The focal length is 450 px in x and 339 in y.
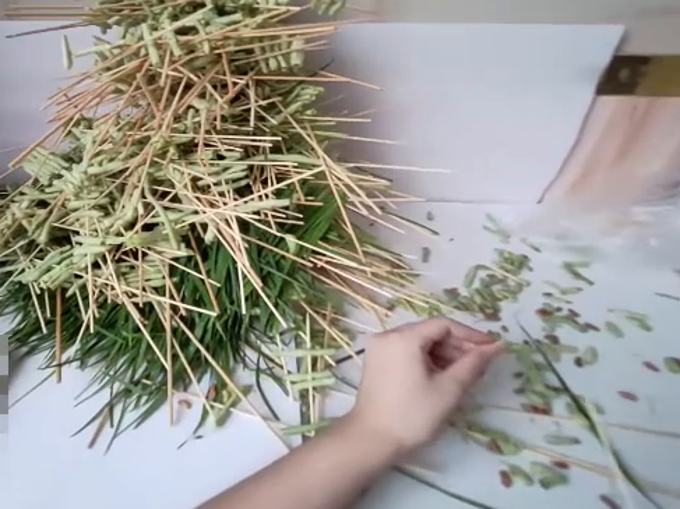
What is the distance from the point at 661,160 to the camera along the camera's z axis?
0.78 m

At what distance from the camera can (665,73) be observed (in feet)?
2.77

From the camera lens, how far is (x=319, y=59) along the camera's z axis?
0.46m

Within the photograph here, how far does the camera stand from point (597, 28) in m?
0.60

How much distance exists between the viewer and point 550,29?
59.3 cm

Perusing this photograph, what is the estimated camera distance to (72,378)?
399mm

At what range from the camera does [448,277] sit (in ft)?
2.05

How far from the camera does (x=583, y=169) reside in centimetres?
79.4

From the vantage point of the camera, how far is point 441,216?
78.3cm
